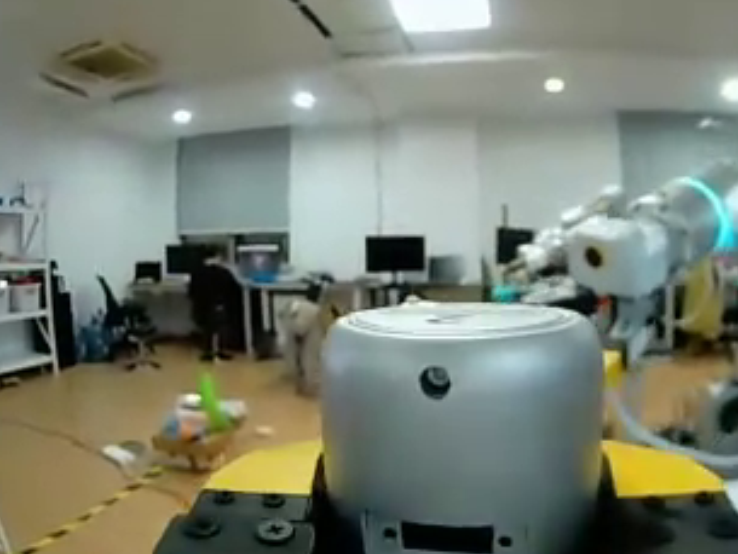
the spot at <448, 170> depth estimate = 185.0 in
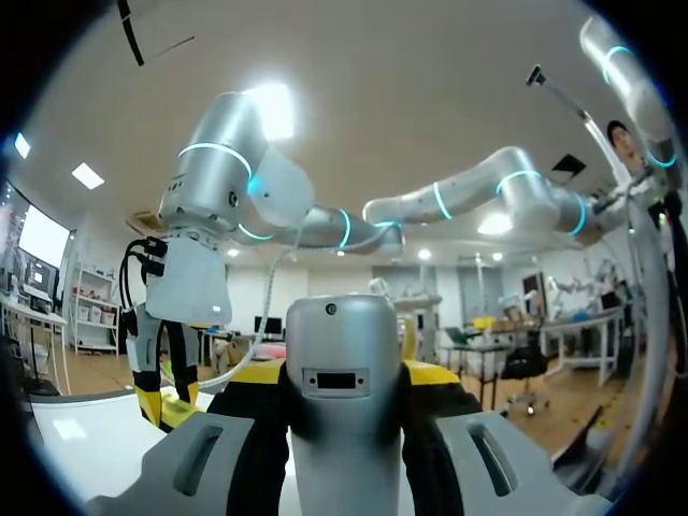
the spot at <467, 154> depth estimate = 79.7 in
